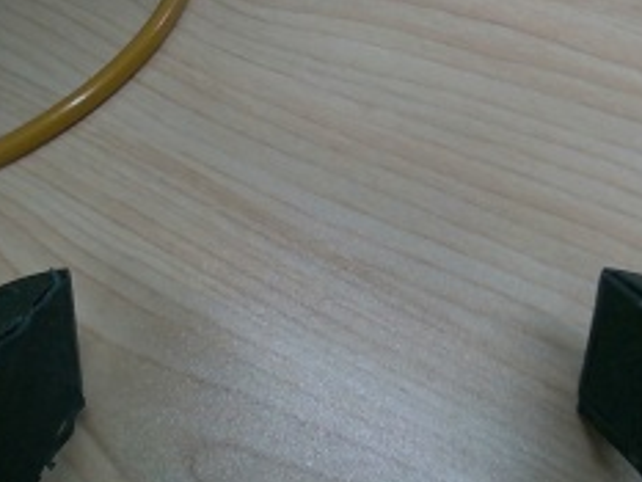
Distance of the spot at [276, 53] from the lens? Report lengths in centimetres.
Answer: 14.0 cm
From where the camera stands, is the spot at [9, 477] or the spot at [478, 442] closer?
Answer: the spot at [9, 477]
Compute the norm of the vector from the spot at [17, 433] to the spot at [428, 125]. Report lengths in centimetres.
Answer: 9.8 cm
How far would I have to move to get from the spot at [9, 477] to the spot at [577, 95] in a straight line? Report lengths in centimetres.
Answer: 12.9 cm
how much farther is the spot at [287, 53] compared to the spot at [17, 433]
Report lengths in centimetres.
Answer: 7.2 cm
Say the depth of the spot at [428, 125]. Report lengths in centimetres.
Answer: 13.0 cm
